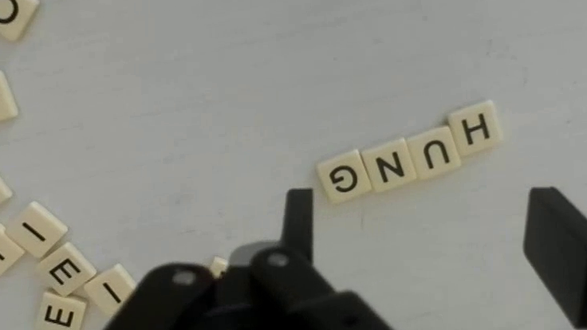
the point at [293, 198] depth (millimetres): 156
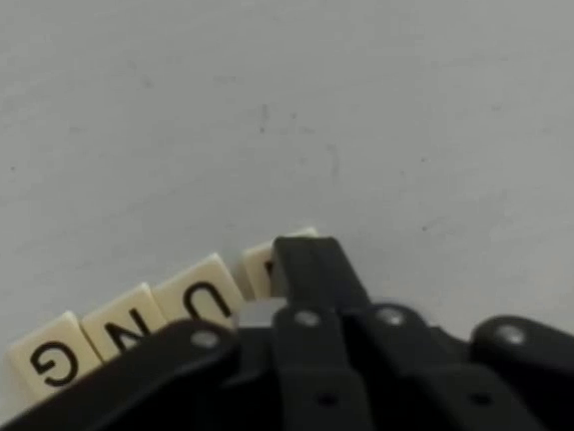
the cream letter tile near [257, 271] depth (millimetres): 181
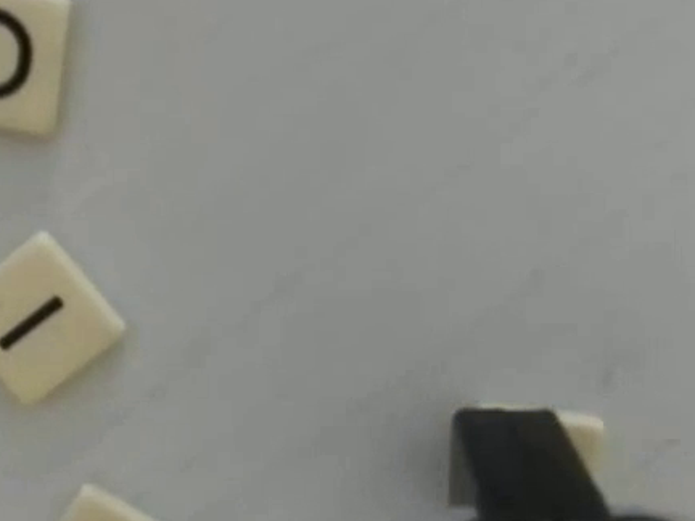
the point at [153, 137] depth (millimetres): 164
